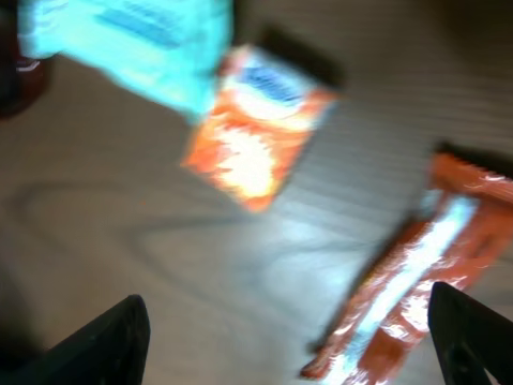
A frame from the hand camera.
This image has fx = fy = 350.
Q: If a robot used the orange packet at (255, 131)'s position as its estimate of where the teal packet at (155, 41) is, which way would that estimate be off in the image, left or right?
A: Right.
Q: Swinging the camera to the right, is the teal packet at (155, 41) lost from view earlier or later than the middle of the current shot?
A: Earlier.
